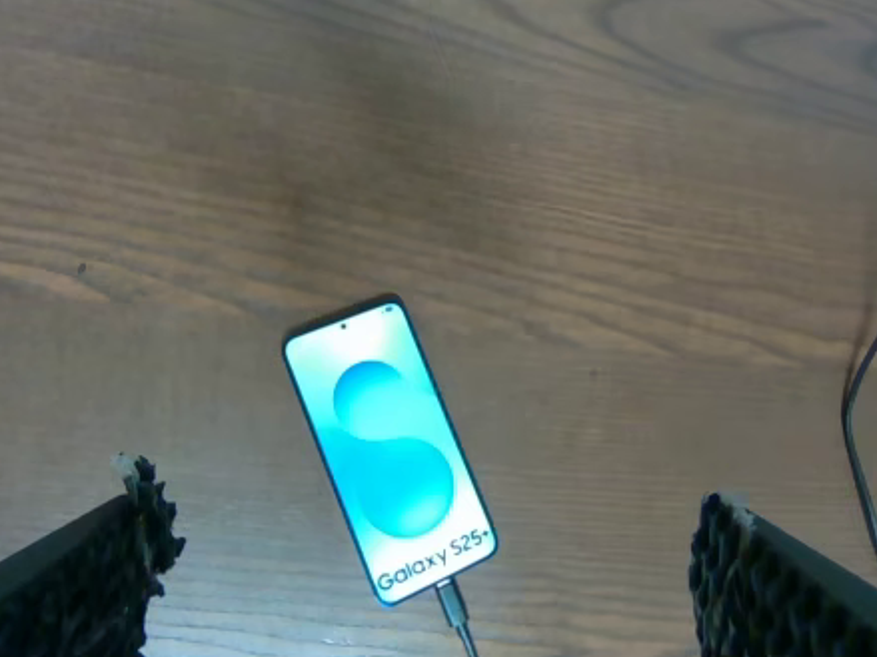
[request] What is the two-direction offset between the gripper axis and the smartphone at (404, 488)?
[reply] left 16mm, down 177mm
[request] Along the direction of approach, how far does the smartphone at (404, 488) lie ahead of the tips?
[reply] 213mm
